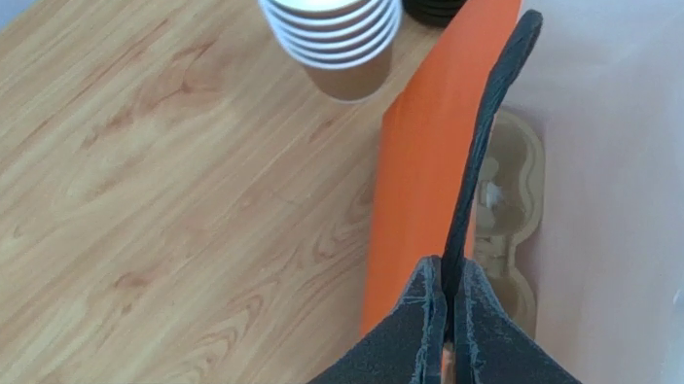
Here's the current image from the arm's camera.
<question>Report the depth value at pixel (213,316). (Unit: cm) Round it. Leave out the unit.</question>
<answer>49</answer>
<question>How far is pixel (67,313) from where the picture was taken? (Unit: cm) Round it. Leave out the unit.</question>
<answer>51</answer>
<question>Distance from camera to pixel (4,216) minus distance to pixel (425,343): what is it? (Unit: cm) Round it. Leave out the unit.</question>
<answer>44</answer>
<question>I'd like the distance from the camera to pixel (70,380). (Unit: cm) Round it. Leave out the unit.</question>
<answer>49</answer>
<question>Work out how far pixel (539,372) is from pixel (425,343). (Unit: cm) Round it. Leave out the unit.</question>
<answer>2</answer>
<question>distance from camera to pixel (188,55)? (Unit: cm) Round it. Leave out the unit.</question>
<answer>55</answer>
